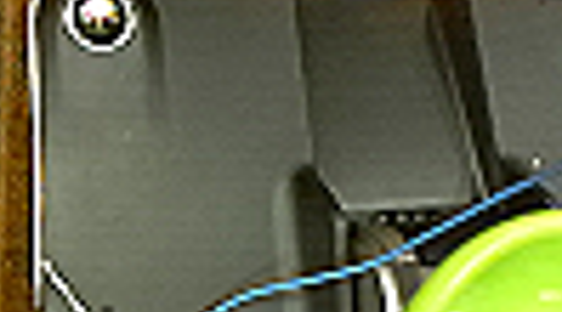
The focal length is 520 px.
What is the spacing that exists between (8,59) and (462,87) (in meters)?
0.552

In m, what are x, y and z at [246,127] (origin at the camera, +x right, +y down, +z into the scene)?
(-0.029, -0.023, 0.431)

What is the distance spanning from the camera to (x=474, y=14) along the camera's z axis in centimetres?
55.3

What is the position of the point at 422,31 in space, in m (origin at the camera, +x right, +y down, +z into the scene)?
(0.147, -0.129, 0.558)

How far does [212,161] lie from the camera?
41.7cm

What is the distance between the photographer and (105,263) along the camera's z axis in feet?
1.239

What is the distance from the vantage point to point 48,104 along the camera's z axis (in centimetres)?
40.1

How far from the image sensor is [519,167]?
20.68 inches

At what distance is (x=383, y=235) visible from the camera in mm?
390

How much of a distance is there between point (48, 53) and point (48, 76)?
19 mm

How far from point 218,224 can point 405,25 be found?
0.300 m

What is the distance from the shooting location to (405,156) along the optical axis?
511 millimetres

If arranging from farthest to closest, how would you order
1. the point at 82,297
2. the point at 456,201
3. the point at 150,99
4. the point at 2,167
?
the point at 2,167, the point at 456,201, the point at 150,99, the point at 82,297

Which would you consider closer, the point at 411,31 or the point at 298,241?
the point at 298,241

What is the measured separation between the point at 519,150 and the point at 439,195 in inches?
3.84

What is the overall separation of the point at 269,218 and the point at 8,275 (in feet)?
1.356

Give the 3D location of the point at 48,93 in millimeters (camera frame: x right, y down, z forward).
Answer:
(-184, -49, 403)

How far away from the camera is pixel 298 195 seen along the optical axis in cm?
41.9

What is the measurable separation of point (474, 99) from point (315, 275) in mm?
272

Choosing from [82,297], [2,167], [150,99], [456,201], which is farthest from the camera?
[2,167]

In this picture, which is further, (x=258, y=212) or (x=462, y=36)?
(x=462, y=36)

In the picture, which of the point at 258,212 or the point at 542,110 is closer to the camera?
the point at 258,212

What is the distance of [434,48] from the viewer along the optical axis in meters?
0.557
